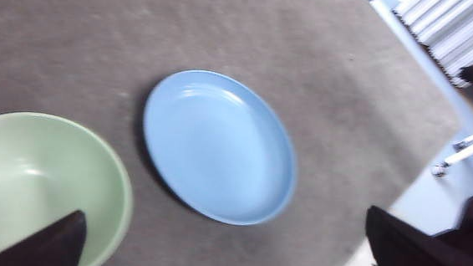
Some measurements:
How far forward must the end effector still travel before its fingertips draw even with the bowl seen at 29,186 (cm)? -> About 18.4 cm.
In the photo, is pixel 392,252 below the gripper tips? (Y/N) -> Y.
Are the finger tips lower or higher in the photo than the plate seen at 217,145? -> The finger tips are lower in the photo.
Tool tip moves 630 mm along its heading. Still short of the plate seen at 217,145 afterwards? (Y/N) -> N
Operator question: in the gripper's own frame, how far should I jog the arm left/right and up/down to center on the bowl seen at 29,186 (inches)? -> Move 6.7 in left and 3.6 in down.
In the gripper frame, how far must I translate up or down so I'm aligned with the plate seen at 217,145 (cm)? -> It's 11.4 cm down.
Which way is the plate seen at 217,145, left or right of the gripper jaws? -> That's left.
